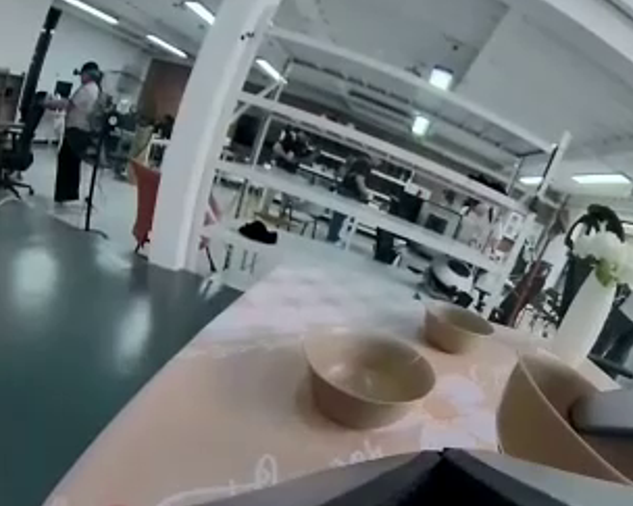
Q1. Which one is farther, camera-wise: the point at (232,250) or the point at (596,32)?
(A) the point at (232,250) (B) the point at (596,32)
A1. A

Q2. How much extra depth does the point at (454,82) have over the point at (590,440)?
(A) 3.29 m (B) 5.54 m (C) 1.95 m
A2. A

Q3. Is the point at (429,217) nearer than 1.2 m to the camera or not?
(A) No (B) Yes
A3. A

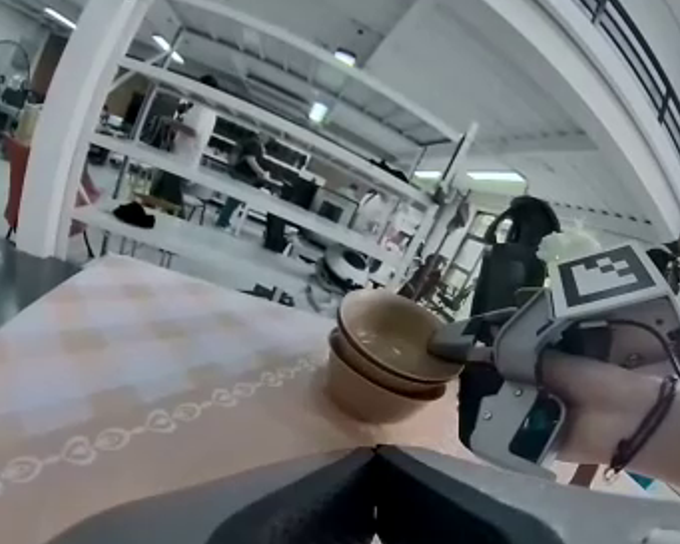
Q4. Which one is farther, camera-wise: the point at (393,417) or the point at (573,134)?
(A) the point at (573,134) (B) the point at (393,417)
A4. A

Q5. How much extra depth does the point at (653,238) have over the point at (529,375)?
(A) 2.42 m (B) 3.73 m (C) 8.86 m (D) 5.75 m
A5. A

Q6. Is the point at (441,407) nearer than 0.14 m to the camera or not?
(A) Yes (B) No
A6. B

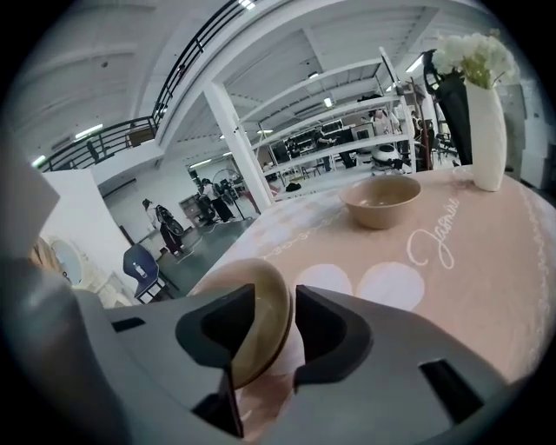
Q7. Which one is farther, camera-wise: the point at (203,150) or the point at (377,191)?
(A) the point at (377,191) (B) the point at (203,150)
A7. B

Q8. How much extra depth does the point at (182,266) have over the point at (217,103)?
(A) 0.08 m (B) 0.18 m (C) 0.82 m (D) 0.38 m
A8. C

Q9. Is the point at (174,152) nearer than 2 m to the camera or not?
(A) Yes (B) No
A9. B

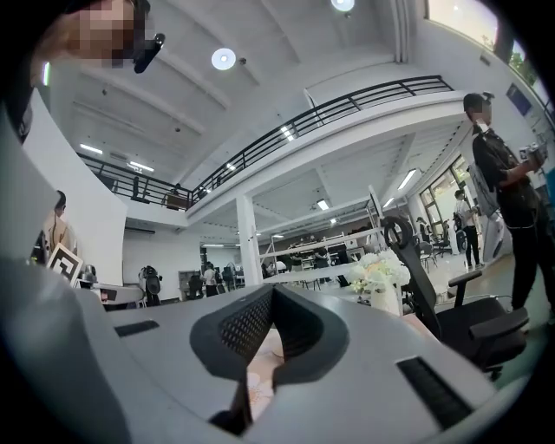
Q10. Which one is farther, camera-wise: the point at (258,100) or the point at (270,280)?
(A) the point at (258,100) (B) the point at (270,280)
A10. A

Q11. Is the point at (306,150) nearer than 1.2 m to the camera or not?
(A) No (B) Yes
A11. A

